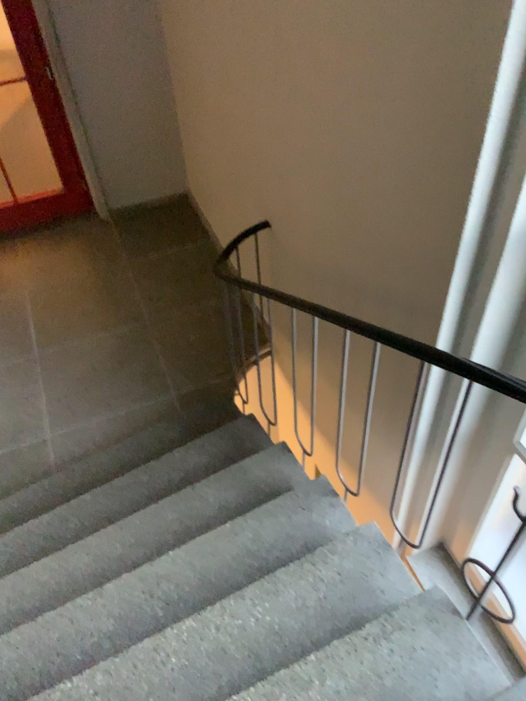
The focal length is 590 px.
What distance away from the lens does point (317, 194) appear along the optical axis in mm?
2285

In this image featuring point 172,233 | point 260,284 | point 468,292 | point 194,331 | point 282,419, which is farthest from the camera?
point 172,233

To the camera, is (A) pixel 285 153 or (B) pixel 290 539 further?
(A) pixel 285 153

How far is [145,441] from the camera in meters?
3.12

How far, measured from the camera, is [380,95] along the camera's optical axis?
1629mm

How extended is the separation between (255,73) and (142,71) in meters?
1.90

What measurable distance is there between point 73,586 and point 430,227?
179cm

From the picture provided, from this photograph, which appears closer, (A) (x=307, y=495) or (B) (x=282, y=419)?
(A) (x=307, y=495)

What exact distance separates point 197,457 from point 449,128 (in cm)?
193

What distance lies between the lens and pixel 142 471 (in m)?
2.80

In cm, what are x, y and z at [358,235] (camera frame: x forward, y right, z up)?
(205, 34, 38)

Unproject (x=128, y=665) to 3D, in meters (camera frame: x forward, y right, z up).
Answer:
(1.75, -0.40, -0.96)

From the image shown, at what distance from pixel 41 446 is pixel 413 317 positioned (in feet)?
7.46

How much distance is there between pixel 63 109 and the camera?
422 centimetres

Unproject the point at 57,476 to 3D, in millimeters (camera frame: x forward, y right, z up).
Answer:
(2986, -1040, -679)

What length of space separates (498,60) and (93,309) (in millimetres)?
3287

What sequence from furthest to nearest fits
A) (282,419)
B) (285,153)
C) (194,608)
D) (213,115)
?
1. (213,115)
2. (282,419)
3. (285,153)
4. (194,608)

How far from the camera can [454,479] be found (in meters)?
2.26

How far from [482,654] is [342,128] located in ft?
5.26

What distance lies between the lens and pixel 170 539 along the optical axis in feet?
7.60

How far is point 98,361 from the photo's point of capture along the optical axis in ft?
12.0

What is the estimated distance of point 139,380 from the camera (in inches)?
139

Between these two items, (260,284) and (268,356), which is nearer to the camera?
(268,356)
